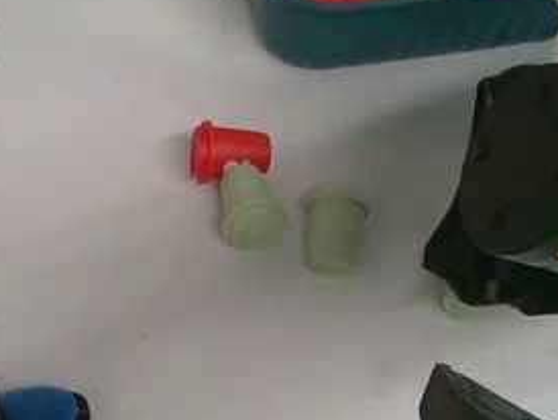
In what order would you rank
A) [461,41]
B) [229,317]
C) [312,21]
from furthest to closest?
[461,41]
[312,21]
[229,317]

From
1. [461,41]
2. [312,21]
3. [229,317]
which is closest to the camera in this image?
[229,317]

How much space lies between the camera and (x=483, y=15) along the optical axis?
51.6 centimetres

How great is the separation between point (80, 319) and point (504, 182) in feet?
0.823

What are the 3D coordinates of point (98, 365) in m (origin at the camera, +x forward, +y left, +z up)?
(0.407, 0.094, -0.082)

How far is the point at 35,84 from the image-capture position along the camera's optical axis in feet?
1.679

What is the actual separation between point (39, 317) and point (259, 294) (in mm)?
121

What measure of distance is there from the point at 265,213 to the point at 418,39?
0.165 meters

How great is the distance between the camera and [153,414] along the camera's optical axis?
39.6 cm

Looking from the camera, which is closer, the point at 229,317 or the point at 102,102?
the point at 229,317

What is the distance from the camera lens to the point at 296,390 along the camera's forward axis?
411mm

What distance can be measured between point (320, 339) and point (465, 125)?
6.93 inches

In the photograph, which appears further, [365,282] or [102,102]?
[102,102]

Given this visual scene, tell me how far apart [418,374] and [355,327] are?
40 mm

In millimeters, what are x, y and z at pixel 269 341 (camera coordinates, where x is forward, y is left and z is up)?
(425, 5, -70)

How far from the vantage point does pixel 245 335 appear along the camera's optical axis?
0.425m

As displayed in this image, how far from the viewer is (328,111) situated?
1.697ft

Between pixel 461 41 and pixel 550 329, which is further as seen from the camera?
pixel 461 41

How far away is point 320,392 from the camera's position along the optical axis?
1.351 ft

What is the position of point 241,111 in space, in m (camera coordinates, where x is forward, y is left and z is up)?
(0.512, 0.025, 0.062)

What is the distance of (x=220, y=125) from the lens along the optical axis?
1.653ft

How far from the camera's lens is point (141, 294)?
433 millimetres

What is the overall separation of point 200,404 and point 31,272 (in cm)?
12.3
